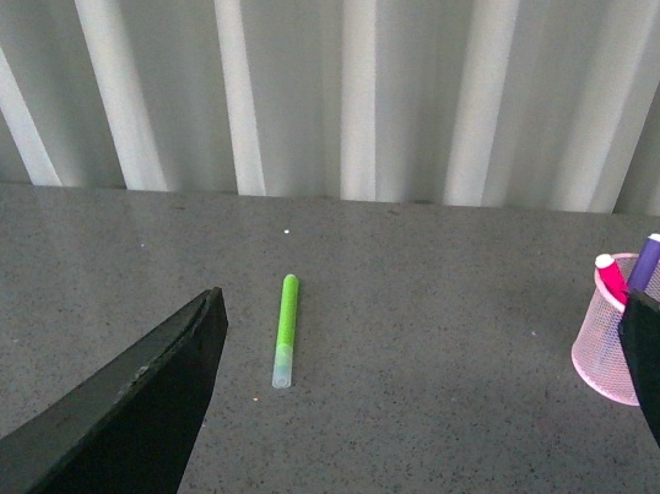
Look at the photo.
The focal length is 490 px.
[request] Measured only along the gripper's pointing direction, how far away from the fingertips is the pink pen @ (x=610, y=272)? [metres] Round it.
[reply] 0.24 m
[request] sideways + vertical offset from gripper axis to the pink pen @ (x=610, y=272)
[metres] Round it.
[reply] 0.19 m right / 0.18 m down
